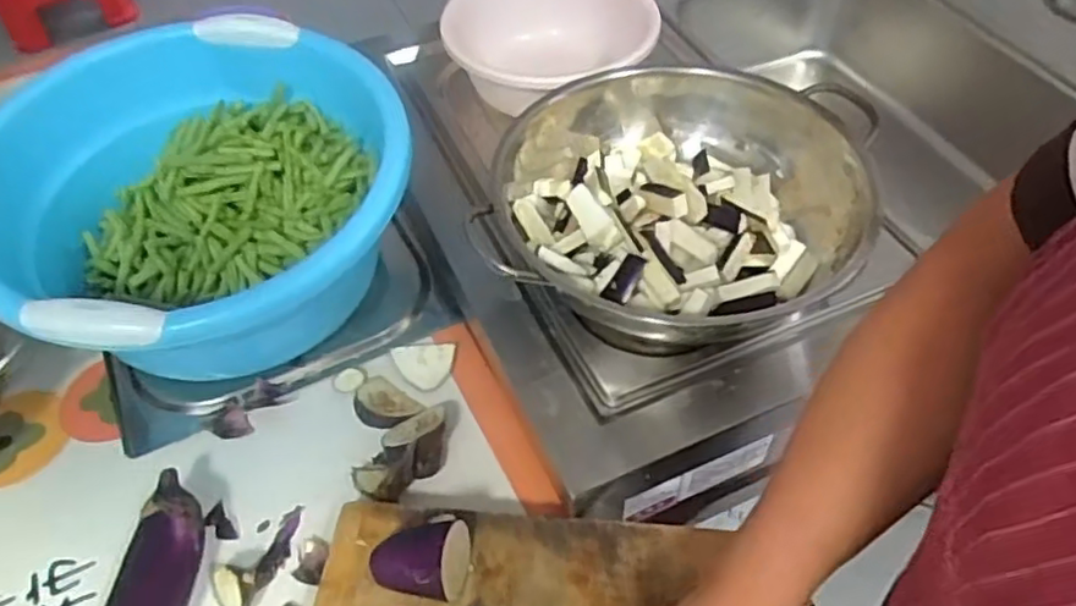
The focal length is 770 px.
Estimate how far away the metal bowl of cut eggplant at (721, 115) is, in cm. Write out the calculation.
Opposite edges: (468, 218), (881, 218)
True size ≈ 37.0 cm
Size in pixels = 881 - 468 = 413 px
Depth = focal length · true size / size in pixels = 770 · 37.0 / 413 = 69.0 cm
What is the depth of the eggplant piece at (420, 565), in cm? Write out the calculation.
Opposite edges: (368, 563), (471, 563)
True size ≈ 7.1 cm
Size in pixels = 471 - 368 = 103 px
Depth = focal length · true size / size in pixels = 770 · 7.1 / 103 = 53.1 cm
